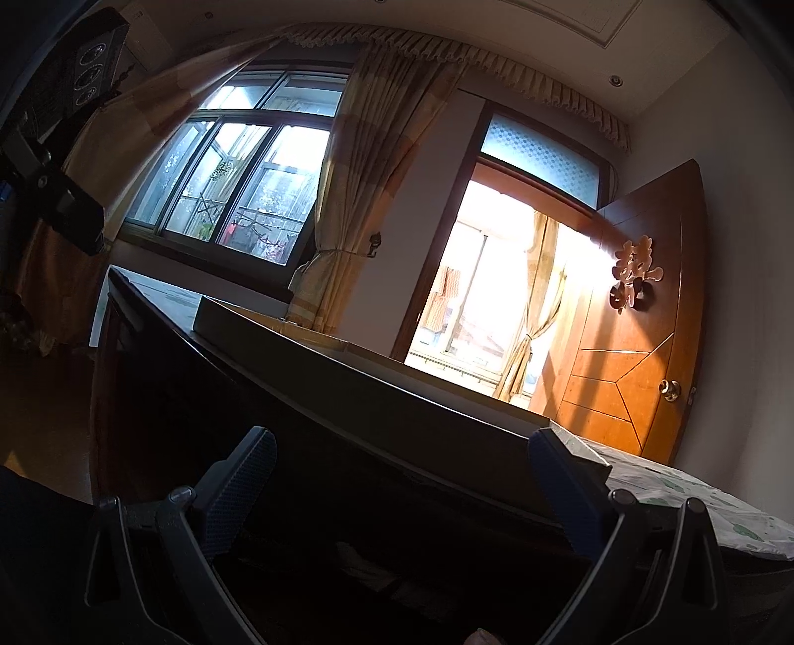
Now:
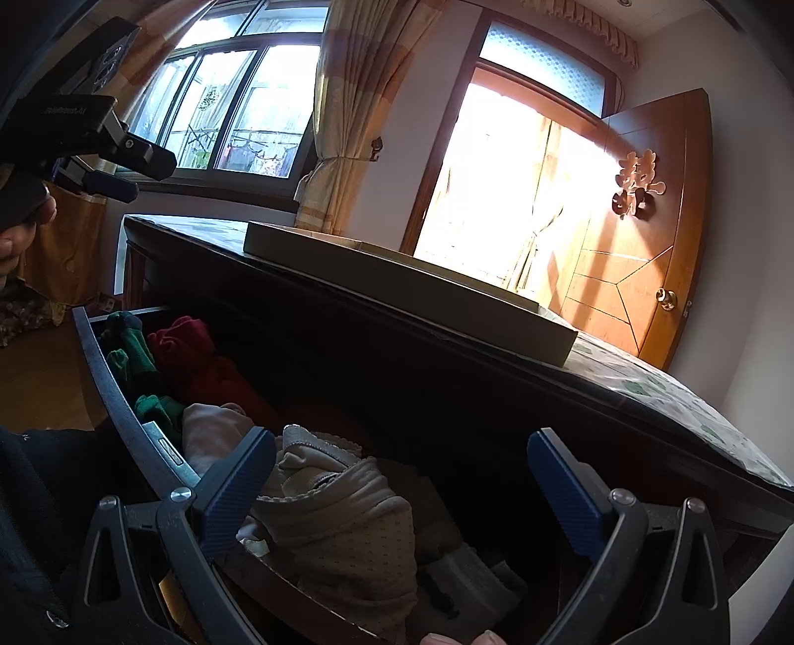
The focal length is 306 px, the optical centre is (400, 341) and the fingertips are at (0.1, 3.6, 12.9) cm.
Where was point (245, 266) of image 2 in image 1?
[189, 346]
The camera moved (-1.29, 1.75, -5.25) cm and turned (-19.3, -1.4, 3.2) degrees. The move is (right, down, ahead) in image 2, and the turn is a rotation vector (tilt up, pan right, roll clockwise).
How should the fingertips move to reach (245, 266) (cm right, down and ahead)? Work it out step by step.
Same point in image 1: (189, 346)
Lens distortion: too large to triangulate
Depth by eye ≈ 23.6 cm
Right of the camera ≈ -13.5 cm
Down from the camera ≈ -6.6 cm
From the fingertips = (right, down, depth) − fingertips = (-13.5, -6.6, 23.6) − (0.1, 3.6, 12.9) = (-13.6, -10.2, 10.7) cm
Between the fingers? no
